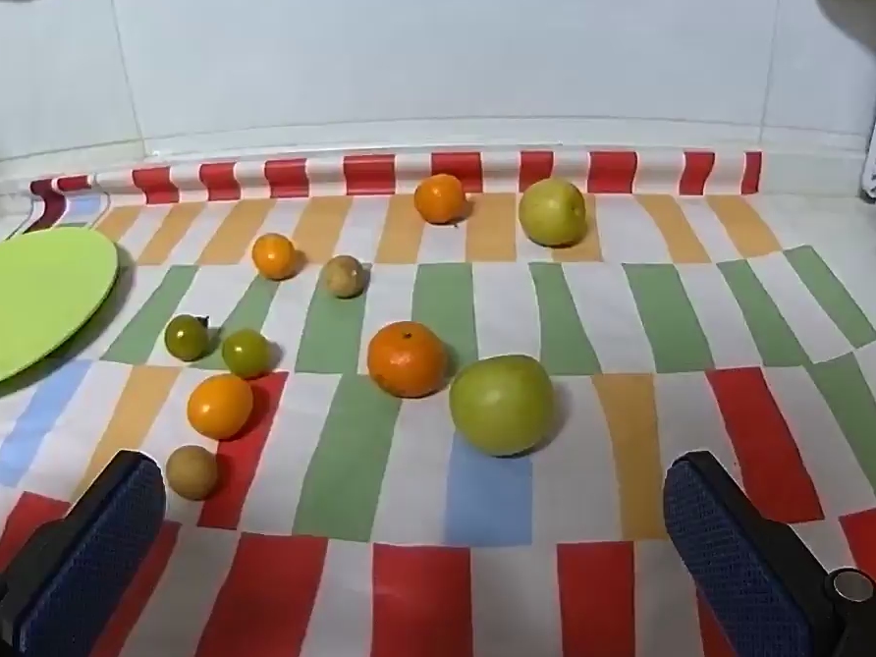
Q1. Which of these two is further from the camera: the orange seen at (408,362), the big green fruit seen at (501,398)? Return JSON.
A1. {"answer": "orange"}

Q2. Let's figure out how wide the big green fruit seen at (501,398) is. Answer in mm. Return JSON.
A2. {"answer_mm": 49}

Q3. Depth of the green plate seen at (10,304) from the viewer, in mm? Return JSON.
A3. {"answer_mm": 415}

Q4. teleop here, will the orange seen at (408,362) fit between the pads at 30 mm open? Return JSON.
A4. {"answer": false}

